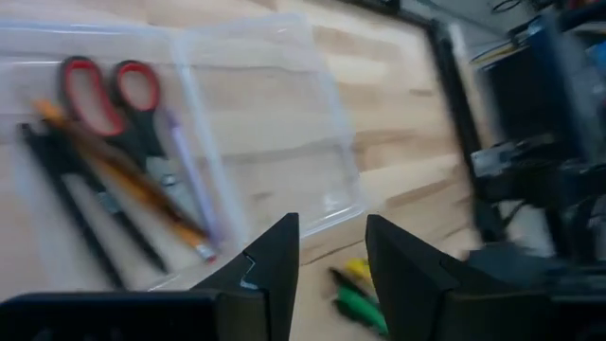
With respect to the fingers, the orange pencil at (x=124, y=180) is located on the left.
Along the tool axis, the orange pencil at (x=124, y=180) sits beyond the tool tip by 5.2 inches.
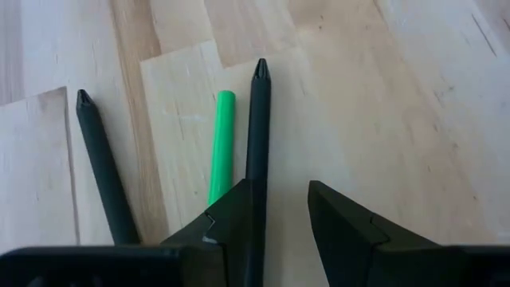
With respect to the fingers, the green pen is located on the left.
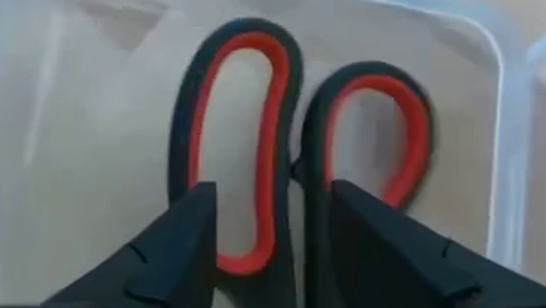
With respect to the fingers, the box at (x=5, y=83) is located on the left.
